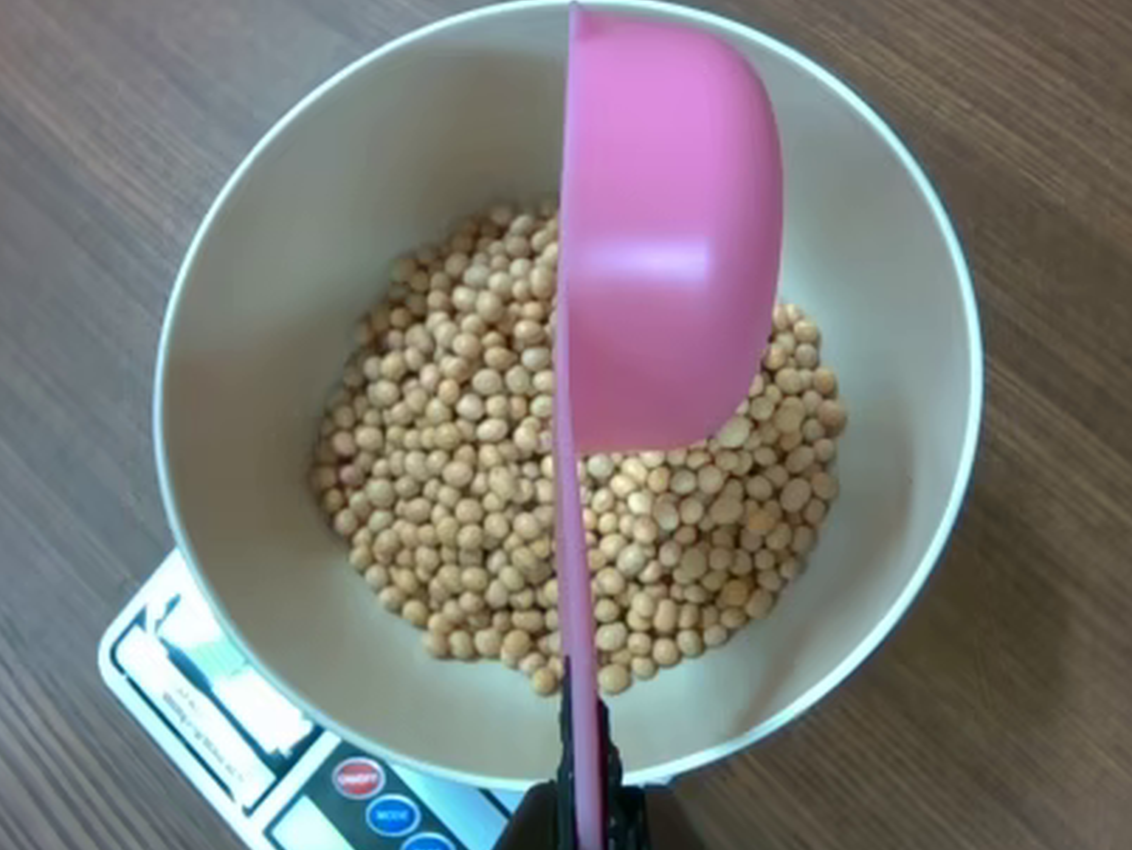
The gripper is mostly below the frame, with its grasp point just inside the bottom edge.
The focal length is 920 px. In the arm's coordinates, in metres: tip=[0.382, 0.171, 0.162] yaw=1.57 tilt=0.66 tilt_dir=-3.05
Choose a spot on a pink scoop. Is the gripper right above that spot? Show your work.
Pink scoop: pixel (674, 153)
Going straight down, the gripper lands at: (635, 775)
Offset right in the image ≈ 0.008 m
Offset up in the image ≈ 0.074 m
Image right, in the arm's axes = (cos(yaw), sin(yaw)) = (cos(1.57), sin(1.57)) = (0.001, 1.000)
Image up, in the arm's axes = (-sin(yaw), cos(yaw)) = (-1.000, 0.001)
Move = offset right × image right + offset up × image up = 0.008 × (0.001, 1.000) + 0.074 × (-1.000, 0.001) = (-0.074, 0.008) m
Goal = tip + move = (0.382, 0.171) + (-0.074, 0.008) = (0.308, 0.179) m
Length of the move = √((-0.074)² + 0.008²) = 0.074 m
Lined up (within 0.02 m)? 0.074 ≥ 0.02, so no
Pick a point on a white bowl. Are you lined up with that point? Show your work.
White bowl: pixel (423, 133)
Going straight down, the gripper lands at: (635, 775)
Offset right in the image ≈ -0.052 m
Offset up in the image ≈ 0.148 m
Image right, in the arm's axes = (cos(yaw), sin(yaw)) = (cos(1.57), sin(1.57)) = (0.001, 1.000)
Image up, in the arm's axes = (-sin(yaw), cos(yaw)) = (-1.000, 0.001)
Move = offset right × image right + offset up × image up = -0.052 × (0.001, 1.000) + 0.148 × (-1.000, 0.001) = (-0.148, -0.052) m
Goal = tip + move = (0.382, 0.171) + (-0.148, -0.052) = (0.234, 0.119) m
Length of the move = √((-0.148)² + (-0.052)²) = 0.157 m
Lined up (within 0.02 m)? 0.157 ≥ 0.02, so no
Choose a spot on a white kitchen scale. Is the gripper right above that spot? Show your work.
White kitchen scale: pixel (373, 834)
Going straight down, the gripper lands at: (635, 775)
Offset right in the image ≈ -0.075 m
Offset up in the image ≈ -0.022 m
Image right, in the arm's axes = (cos(yaw), sin(yaw)) = (cos(1.57), sin(1.57)) = (0.001, 1.000)
Image up, in the arm's axes = (-sin(yaw), cos(yaw)) = (-1.000, 0.001)
Move = offset right × image right + offset up × image up = -0.075 × (0.001, 1.000) + (-0.022) × (-1.000, 0.001) = (0.022, -0.075) m
Goal = tip + move = (0.382, 0.171) + (0.022, -0.075) = (0.404, 0.096) m
Length of the move = √(0.022² + (-0.075)²) = 0.078 m
Lined up (within 0.02 m)? 0.078 ≥ 0.02, so no
